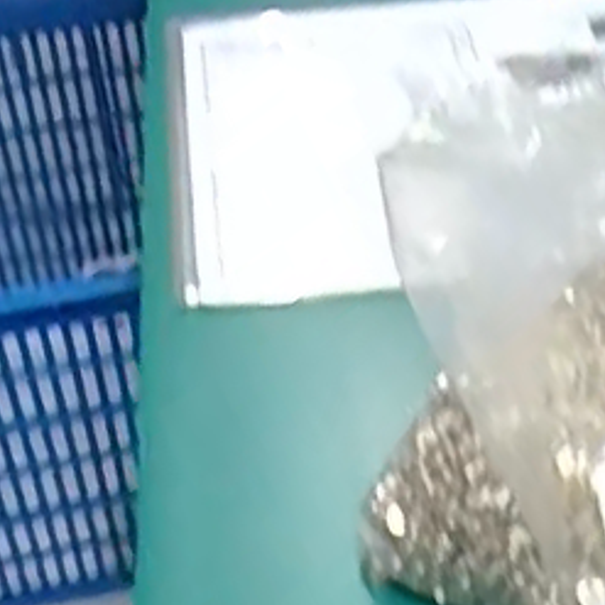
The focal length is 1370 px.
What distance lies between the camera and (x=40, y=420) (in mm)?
1156

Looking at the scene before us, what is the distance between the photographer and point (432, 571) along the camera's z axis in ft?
1.39

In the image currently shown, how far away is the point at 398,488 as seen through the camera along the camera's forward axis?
43.1 cm

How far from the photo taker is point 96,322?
3.560 ft

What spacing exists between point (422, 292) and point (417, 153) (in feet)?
0.14

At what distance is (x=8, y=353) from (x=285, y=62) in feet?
1.60

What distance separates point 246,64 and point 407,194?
13.60 inches

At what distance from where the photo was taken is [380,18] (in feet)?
2.26

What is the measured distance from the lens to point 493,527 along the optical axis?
1.312 ft

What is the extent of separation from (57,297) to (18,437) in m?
0.17

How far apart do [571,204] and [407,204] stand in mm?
67

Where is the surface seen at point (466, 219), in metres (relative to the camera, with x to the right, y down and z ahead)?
(0.044, -0.022, 0.362)

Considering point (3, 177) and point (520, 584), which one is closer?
point (520, 584)

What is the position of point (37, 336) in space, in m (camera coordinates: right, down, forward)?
(-0.206, 0.027, 1.084)

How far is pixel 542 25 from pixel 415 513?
0.34 m

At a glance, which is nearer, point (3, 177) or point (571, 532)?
point (571, 532)

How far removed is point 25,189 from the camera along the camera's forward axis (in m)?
1.55

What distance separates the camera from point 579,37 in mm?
682

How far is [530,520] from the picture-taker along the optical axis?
39.1 cm

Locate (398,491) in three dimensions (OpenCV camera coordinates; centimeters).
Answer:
(3.0, 5.9, 43.0)
